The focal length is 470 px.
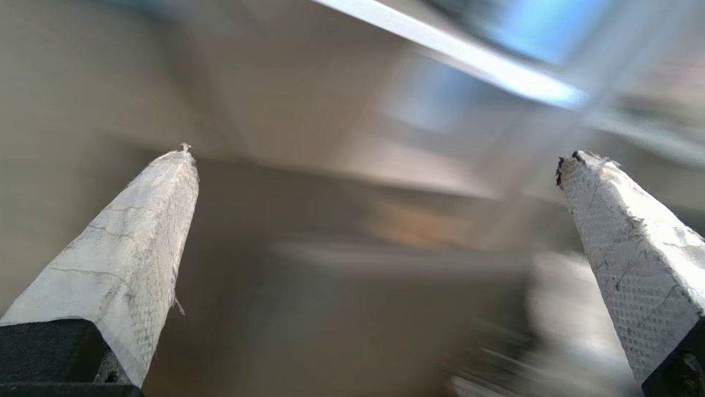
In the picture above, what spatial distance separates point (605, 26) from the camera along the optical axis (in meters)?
1.300

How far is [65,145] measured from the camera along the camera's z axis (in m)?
1.377

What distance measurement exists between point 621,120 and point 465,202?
516 millimetres

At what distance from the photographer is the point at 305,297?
314 mm

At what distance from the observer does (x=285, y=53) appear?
146.5 cm

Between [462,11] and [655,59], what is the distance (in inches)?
22.16

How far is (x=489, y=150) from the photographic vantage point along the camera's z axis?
60.56 inches

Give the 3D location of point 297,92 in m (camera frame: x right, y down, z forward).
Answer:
(-0.163, -0.316, 1.396)

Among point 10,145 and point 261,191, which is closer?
point 261,191

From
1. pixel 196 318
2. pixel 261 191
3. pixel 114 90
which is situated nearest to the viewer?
pixel 196 318

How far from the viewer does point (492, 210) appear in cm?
152.1

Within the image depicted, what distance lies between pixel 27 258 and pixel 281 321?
39.62 inches

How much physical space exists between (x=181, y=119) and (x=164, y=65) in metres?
0.399

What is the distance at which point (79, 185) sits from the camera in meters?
1.289

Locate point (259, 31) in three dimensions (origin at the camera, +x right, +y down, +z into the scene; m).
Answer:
(-0.320, -0.577, 1.609)

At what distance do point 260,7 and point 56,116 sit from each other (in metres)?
0.753

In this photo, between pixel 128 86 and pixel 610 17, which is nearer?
pixel 610 17

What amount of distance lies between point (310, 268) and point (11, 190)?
120.0 cm

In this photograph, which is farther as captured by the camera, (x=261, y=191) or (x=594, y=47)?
(x=594, y=47)

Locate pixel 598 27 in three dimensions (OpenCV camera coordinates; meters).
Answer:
(0.687, -0.477, 1.314)

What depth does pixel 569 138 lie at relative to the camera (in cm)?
135.0

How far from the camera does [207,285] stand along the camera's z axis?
519 mm

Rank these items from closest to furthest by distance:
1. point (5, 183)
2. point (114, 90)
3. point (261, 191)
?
point (261, 191)
point (5, 183)
point (114, 90)
